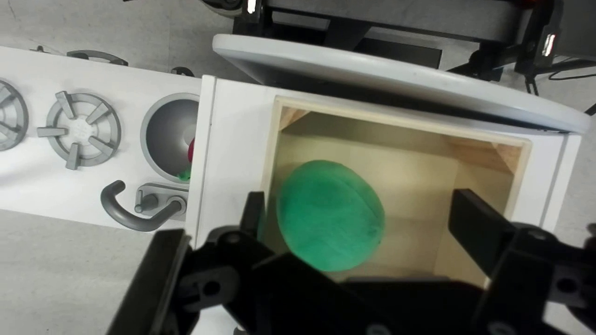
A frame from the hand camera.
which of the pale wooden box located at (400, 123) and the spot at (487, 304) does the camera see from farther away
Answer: The farther one is the pale wooden box located at (400, 123).
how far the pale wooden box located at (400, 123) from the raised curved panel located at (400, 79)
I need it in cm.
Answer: Roughly 2.4 cm in a straight line.
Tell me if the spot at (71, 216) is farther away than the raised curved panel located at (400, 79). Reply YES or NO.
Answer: YES
